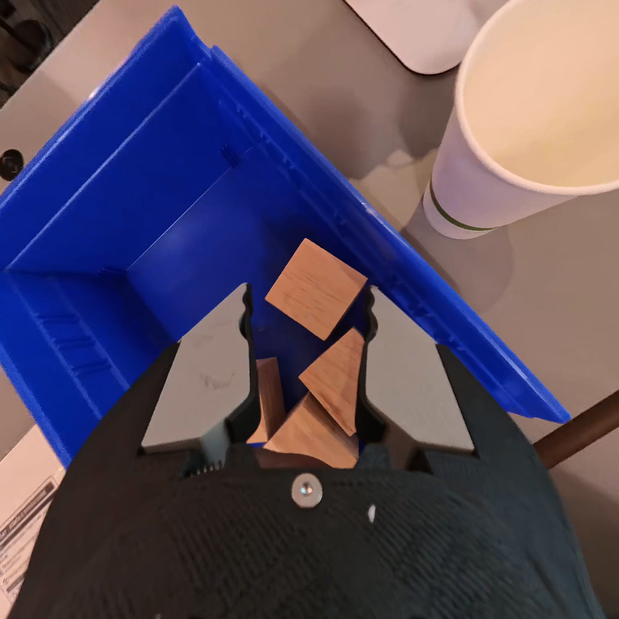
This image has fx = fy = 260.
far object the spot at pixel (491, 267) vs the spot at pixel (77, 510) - The spot at pixel (491, 267)
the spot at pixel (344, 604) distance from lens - 3.8 cm
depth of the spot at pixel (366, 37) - 22.6 cm
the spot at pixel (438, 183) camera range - 16.3 cm
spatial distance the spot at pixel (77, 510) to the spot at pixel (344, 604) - 5.1 cm
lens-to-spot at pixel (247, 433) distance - 7.5 cm
